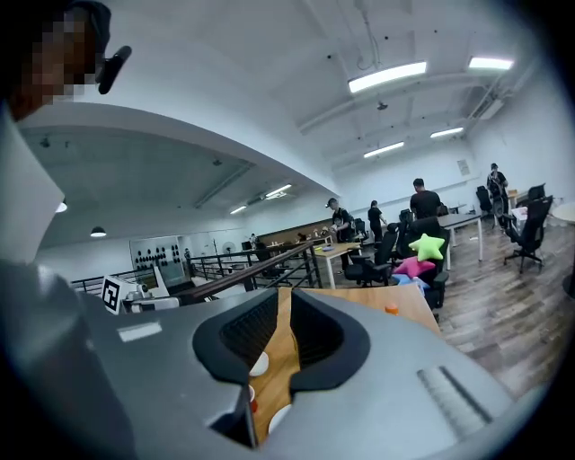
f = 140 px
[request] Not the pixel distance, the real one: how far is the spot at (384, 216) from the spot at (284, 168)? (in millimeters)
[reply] I get 4688 millimeters.
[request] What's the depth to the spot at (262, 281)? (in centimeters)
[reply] 349.2 centimeters from the camera.
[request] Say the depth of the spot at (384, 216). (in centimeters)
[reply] About 460.5 centimeters from the camera.
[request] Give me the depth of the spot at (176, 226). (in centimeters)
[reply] Its depth is about 524.4 centimeters.
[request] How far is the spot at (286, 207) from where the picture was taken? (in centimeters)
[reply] Roughly 657.8 centimeters.
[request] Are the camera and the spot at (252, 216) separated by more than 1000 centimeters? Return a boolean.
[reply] false
